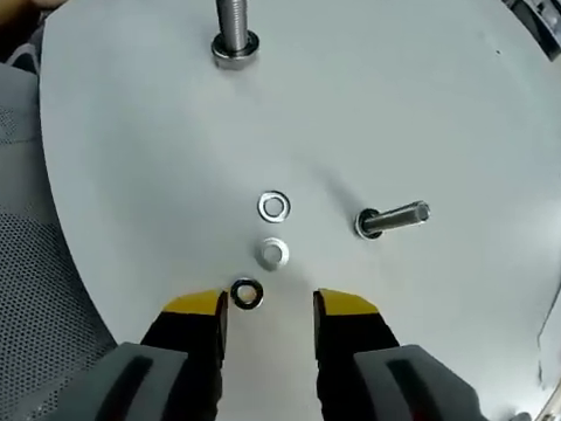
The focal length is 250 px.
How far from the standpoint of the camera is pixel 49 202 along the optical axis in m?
0.136

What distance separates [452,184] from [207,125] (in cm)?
19.4

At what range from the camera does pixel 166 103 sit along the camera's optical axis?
15.4 centimetres

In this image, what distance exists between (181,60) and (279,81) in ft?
0.274

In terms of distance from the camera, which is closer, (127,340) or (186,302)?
(186,302)

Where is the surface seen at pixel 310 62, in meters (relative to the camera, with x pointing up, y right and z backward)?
(0.116, 0.026, -0.170)

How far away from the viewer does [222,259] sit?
14.2 centimetres

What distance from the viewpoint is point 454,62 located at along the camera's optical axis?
0.194 m

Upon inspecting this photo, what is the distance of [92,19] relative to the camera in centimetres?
16.4

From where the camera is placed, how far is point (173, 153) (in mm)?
148

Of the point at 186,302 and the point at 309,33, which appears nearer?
the point at 186,302

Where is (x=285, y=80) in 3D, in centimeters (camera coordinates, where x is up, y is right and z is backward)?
(9.6, 0.5, -16.5)

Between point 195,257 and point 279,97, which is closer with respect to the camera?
point 195,257

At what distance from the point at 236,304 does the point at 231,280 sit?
15mm

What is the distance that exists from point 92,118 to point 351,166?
0.202 m

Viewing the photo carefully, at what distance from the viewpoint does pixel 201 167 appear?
14.9 cm

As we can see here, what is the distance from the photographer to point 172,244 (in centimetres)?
14.0

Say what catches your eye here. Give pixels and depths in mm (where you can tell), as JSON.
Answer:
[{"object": "thinner stud", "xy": [393, 218], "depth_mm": 108}, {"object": "desk", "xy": [455, 80], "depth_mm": 188}, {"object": "thick stud", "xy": [234, 22], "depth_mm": 123}, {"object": "bright silver ring", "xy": [275, 207]}]
